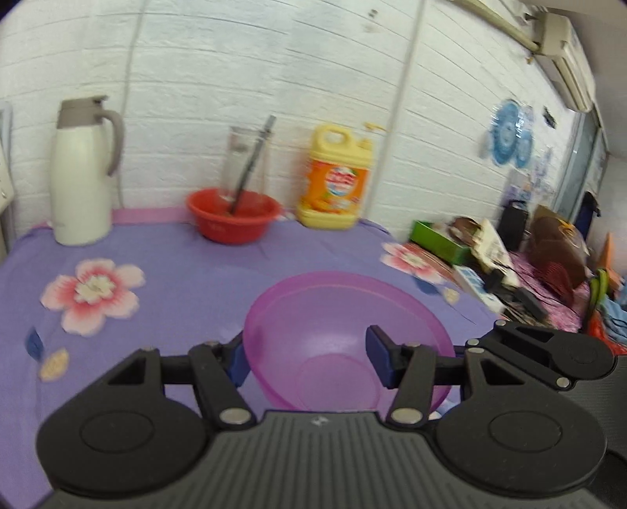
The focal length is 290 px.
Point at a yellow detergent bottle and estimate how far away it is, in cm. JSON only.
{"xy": [340, 165], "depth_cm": 60.3}
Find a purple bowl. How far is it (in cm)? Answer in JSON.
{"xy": [305, 327], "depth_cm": 17.0}
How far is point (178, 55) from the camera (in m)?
0.41
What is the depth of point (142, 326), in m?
0.29
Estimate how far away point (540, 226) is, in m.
1.21
